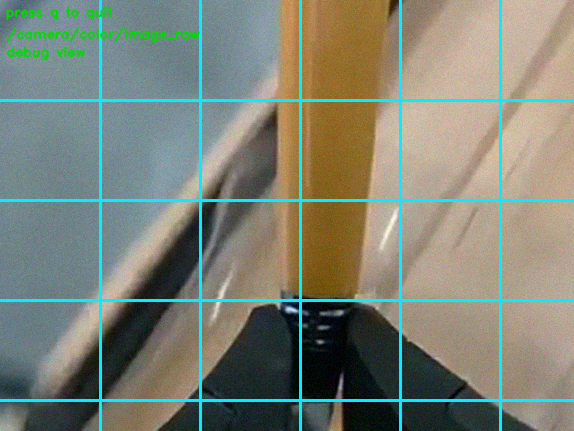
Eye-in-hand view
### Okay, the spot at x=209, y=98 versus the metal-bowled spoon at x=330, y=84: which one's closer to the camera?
the metal-bowled spoon at x=330, y=84

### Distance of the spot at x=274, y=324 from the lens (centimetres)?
roughly 9.6 cm

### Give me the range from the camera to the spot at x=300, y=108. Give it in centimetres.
roughly 9.3 cm

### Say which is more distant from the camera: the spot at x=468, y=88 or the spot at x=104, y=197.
the spot at x=104, y=197

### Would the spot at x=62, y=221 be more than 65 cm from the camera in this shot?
yes

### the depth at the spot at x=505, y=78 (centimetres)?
roughly 37.7 cm

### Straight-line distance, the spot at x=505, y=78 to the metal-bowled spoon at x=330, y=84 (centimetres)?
roughly 31.6 cm

